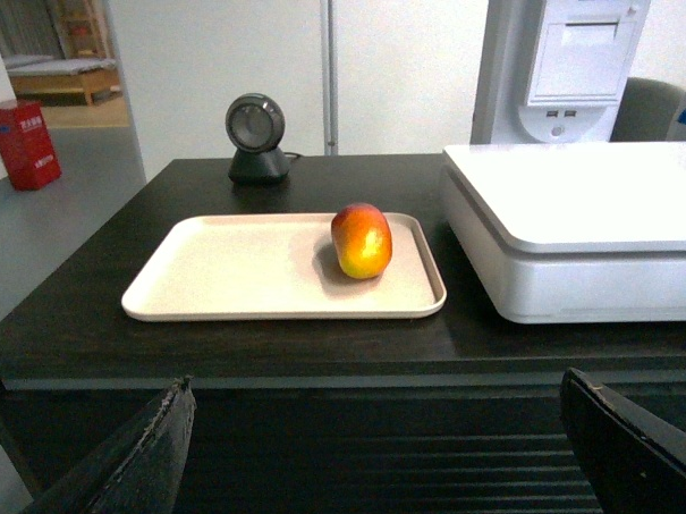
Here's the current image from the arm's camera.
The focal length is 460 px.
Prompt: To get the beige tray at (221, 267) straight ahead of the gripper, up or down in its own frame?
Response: Down

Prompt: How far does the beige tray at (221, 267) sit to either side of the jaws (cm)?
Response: Left: 12.8 cm

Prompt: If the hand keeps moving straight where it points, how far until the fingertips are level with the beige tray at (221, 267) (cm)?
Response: ~36.0 cm

